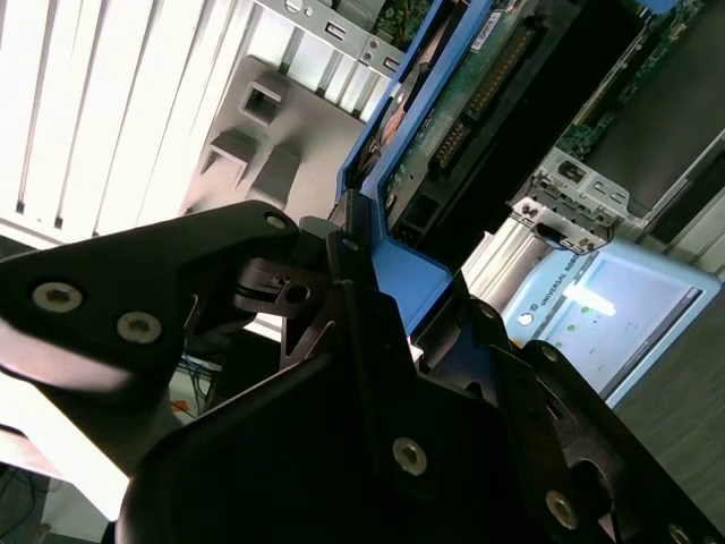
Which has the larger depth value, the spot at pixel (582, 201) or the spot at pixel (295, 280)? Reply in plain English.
Ranking the spot at pixel (582, 201) and the spot at pixel (295, 280) by depth, the farther comes out as the spot at pixel (582, 201).
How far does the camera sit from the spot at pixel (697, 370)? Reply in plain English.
Seen from the camera, the spot at pixel (697, 370) lies at a depth of 172.7cm.
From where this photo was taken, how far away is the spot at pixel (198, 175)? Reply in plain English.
The z-distance from the camera to the spot at pixel (198, 175) is 46.1cm.
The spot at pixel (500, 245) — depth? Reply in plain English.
The distance between the lens and the spot at pixel (500, 245) is 51.4cm.
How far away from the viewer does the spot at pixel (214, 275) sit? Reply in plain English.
The camera sees the spot at pixel (214, 275) at a depth of 9.7cm.
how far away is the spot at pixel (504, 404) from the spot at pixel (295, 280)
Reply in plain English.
In the real scene, the spot at pixel (295, 280) and the spot at pixel (504, 404) are separated by 5.6cm, point to point.
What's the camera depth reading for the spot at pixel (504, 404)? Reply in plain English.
Looking through the camera, the spot at pixel (504, 404) is about 8.7cm away.
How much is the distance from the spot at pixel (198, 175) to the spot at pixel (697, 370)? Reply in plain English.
A straight line from the spot at pixel (198, 175) to the spot at pixel (697, 370) would be 200.6cm long.
